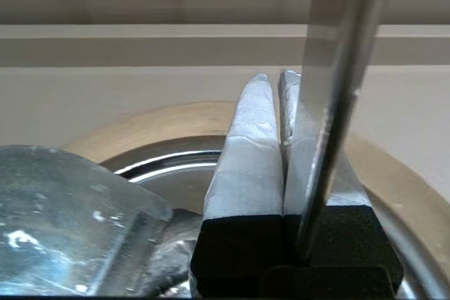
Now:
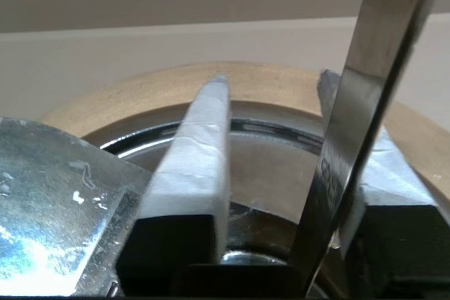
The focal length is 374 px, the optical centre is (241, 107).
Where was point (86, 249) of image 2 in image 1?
[104, 260]
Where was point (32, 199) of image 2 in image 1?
[60, 216]
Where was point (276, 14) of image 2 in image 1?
[265, 60]
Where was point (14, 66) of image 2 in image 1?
[25, 97]
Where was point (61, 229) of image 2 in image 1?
[84, 242]
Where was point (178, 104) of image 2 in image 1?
[181, 137]
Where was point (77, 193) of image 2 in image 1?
[97, 212]
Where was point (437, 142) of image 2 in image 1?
[399, 177]
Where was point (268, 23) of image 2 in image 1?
[257, 67]
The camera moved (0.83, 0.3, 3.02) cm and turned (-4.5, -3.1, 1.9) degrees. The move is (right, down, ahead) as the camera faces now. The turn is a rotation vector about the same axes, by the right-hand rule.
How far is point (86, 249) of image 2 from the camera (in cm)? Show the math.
Match in image 1: (104, 260)
Lens distortion: small
With the camera's turn undone = (104, 260) rotated by (4.5, 3.1, -1.9) degrees = (134, 228)
Shift in x = 134 - 86 = 48 px
Pixels from centre = 134 - 241 = -107 px
Depth = (focal length * move right - pixels from centre * move ahead) / shift = (374 * 0.83 - (-107) * 3.02) / 48 = (310.42 - (-323.14)) / 48 = 633.56 / 48 = 13.2 cm
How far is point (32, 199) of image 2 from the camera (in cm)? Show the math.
Match in image 1: (60, 216)
Lens distortion: small
With the camera's turn undone = (60, 216) rotated by (4.5, 3.1, -1.9) degrees = (91, 188)
Shift in x = 91 - 32 = 59 px
Pixels from centre = 91 - 241 = -150 px
Depth = (focal length * move right - pixels from centre * move ahead) / shift = (374 * 0.83 - (-150) * 3.02) / 59 = (310.42 - (-453)) / 59 = 763.42 / 59 = 12.9 cm
